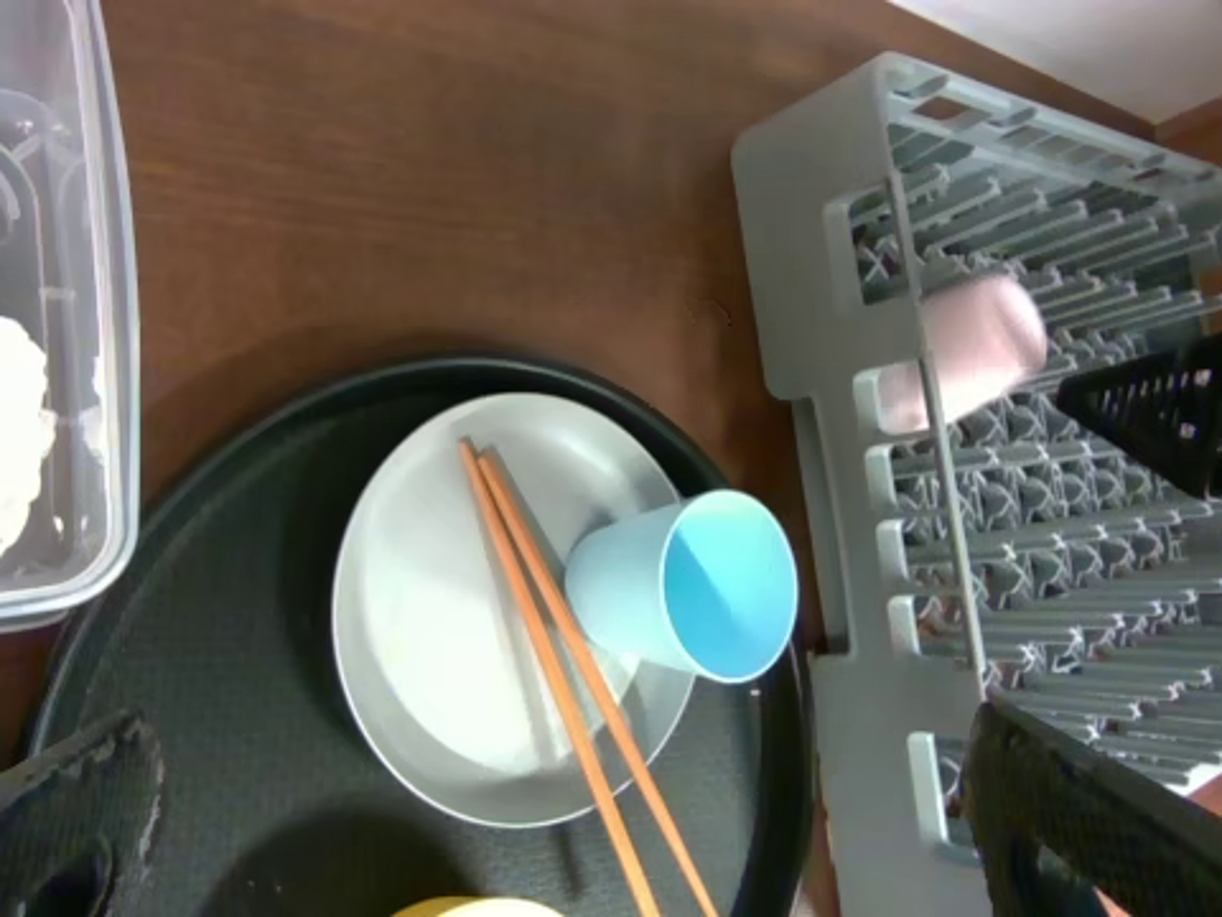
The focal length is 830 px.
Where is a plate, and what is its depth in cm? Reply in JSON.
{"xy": [446, 691], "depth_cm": 35.4}
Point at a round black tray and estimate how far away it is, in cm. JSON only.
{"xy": [299, 836], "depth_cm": 31.7}
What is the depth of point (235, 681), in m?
0.313
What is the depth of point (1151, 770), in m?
0.556
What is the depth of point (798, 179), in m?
0.471
